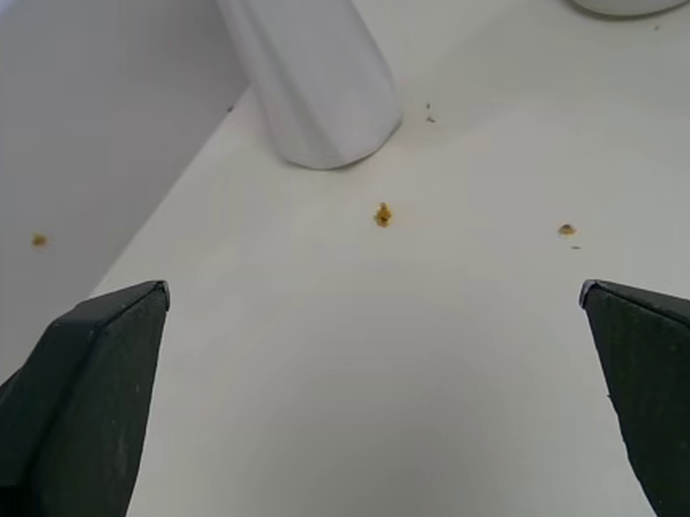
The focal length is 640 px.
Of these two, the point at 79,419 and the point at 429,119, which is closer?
the point at 79,419

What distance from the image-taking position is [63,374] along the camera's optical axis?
67mm

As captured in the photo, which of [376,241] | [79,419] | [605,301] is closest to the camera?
[79,419]

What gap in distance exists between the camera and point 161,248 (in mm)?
376

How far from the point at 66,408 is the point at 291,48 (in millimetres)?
257

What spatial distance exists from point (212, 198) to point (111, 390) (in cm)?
31.9

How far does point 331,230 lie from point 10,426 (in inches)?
11.08

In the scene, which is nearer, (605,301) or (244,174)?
(605,301)

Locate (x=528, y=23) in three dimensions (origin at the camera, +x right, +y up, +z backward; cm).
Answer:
(10.6, 13.7, -37.1)

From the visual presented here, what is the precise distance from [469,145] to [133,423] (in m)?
0.284

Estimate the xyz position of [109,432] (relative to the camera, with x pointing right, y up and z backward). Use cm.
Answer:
(-2.8, -2.1, -7.4)

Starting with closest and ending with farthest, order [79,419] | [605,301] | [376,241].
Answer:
[79,419] < [605,301] < [376,241]

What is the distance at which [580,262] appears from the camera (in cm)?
28.0

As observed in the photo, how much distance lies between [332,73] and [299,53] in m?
0.021

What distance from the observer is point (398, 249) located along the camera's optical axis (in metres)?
0.318

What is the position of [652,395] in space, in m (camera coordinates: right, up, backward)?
(0.041, -0.018, -0.086)

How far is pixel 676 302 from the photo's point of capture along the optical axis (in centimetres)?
8.7

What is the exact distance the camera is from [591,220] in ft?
0.948

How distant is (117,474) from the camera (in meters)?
0.076

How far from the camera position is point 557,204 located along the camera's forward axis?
0.300 m

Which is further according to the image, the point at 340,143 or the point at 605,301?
the point at 340,143

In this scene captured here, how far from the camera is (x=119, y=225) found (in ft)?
1.312

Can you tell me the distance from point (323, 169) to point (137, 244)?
0.126 m
